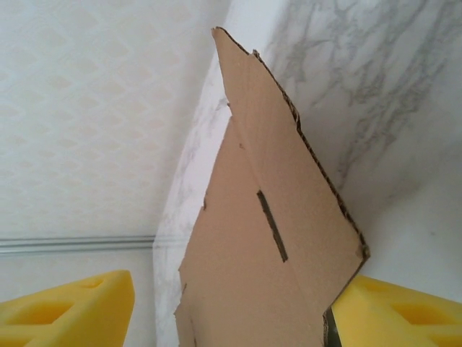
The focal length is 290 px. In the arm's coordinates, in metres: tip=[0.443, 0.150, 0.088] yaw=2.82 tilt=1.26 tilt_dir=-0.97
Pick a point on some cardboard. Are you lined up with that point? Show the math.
Cardboard: at (276, 246)
Going straight down, the gripper lands at: (397, 272)
Offset right in the image ≈ -0.089 m
Offset up in the image ≈ 0.006 m
Image right, in the arm's axes = (cos(yaw), sin(yaw)) = (cos(2.82), sin(2.82)) = (-0.949, 0.316)
Image up, in the arm's axes = (-sin(yaw), cos(yaw)) = (-0.316, -0.949)
Move = offset right × image right + offset up × image up = -0.089 × (-0.949, 0.316) + 0.006 × (-0.316, -0.949) = (0.083, -0.034) m
Target = tip + move = (0.443, 0.150) + (0.083, -0.034) = (0.526, 0.116) m
Distance to move = √(0.083² + (-0.034)²) = 0.090 m
Lined up (within 0.02 m)? 0.090 ≥ 0.02, so no
